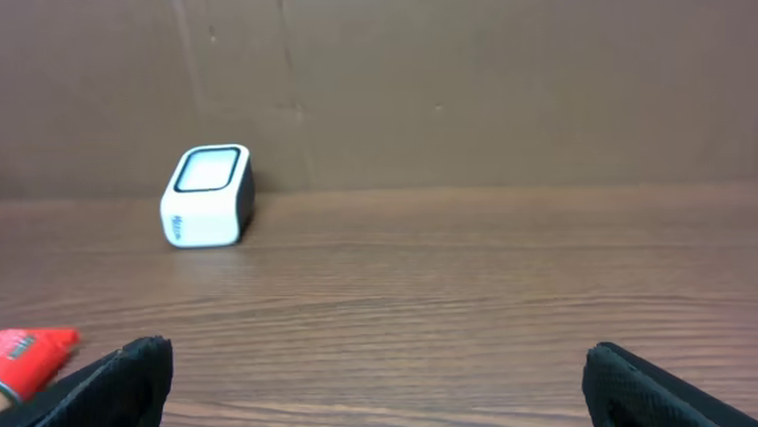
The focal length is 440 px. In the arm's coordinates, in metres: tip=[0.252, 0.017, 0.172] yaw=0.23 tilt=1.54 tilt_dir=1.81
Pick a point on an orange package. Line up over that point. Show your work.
Orange package: pixel (6, 363)
Spot straight below the gripper: below the picture
Gap right in the picture ≈ -0.291 m
Gap up in the picture ≈ 0.162 m
Picture right, in the arm's axes = (cos(yaw), sin(yaw)) = (cos(0.23), sin(0.23)) = (0.974, 0.228)
Picture up, in the arm's axes = (-sin(yaw), cos(yaw)) = (-0.228, 0.974)
Move = gap right × picture right + gap up × picture up = -0.291 × (0.974, 0.228) + 0.162 × (-0.228, 0.974) = (-0.320, 0.091) m
Target = tip + move = (0.252, 0.017) + (-0.320, 0.091) = (-0.068, 0.108) m
Distance to move = √((-0.320)² + 0.091²) = 0.333 m
Lined up before moving (within 0.02 m)? 0.333 ≥ 0.02, so no
